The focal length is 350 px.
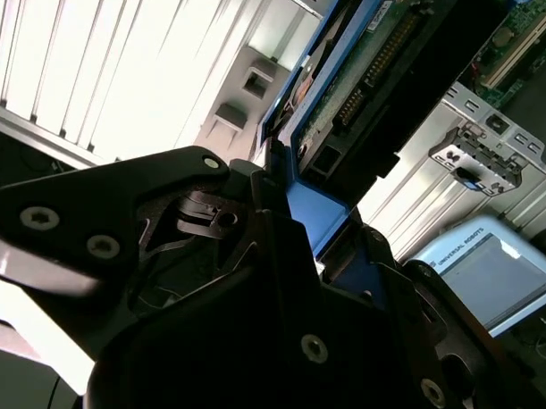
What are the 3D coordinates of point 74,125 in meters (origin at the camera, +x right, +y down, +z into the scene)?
(-0.267, -0.107, 0.473)

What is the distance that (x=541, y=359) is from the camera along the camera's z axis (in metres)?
1.785

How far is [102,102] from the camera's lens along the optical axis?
17.95 inches

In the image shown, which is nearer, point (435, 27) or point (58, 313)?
point (58, 313)

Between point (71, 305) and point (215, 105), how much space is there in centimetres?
40.8

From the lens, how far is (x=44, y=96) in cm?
45.6

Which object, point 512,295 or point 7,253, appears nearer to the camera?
point 7,253

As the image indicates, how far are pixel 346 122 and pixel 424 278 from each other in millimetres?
60

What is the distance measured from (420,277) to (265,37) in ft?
1.209

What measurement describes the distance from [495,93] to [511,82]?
0.019 metres

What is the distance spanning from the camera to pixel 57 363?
67 mm

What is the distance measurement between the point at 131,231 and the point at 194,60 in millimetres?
400

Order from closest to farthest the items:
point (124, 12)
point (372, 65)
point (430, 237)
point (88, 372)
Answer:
point (88, 372) → point (372, 65) → point (124, 12) → point (430, 237)

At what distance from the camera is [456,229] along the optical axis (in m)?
0.493

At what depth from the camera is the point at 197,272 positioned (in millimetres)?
1614

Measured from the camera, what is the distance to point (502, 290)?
550 millimetres

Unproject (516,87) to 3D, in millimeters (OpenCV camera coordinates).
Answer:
(283, -137, 404)

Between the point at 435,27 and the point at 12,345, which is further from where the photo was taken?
the point at 435,27

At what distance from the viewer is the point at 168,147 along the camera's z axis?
0.484 metres

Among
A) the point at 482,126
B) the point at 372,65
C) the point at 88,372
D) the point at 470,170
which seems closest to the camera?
the point at 88,372

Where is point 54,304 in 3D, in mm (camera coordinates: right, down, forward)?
(-40, 19, 65)

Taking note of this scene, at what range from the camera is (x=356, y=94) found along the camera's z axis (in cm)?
12.4

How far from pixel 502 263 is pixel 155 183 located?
57.8 centimetres
